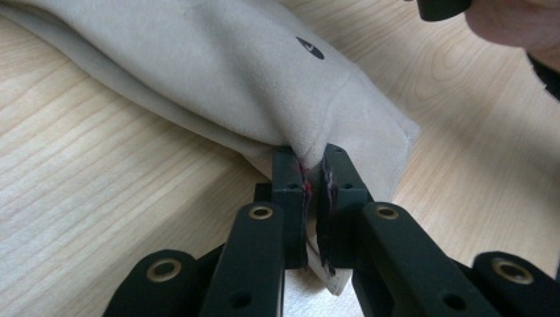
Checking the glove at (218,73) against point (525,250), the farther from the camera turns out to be point (525,250).
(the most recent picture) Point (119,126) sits 0.125 m from the camera.
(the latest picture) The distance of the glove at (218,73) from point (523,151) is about 0.218 m.
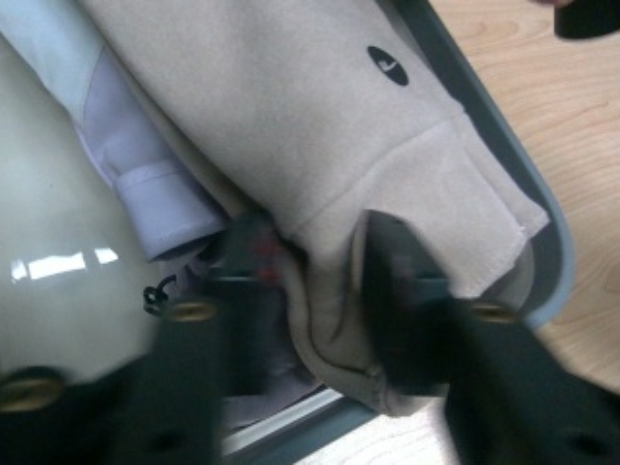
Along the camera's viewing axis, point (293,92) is 0.100 m out.
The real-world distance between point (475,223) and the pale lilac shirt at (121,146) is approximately 0.108 m.
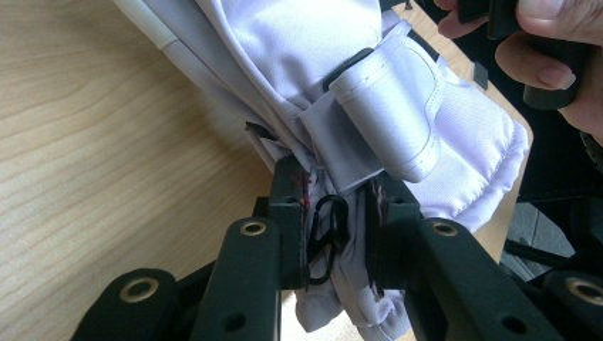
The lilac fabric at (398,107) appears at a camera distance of 0.081 m.
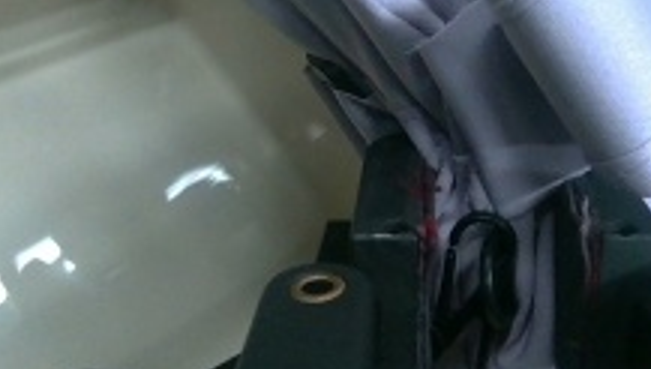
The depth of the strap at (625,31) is 0.076 m.
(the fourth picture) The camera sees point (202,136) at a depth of 0.311 m.
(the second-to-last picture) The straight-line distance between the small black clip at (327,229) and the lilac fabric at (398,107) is 0.041 m.
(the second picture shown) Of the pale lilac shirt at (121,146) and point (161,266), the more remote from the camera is point (161,266).
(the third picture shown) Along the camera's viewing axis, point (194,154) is 0.161 m out.
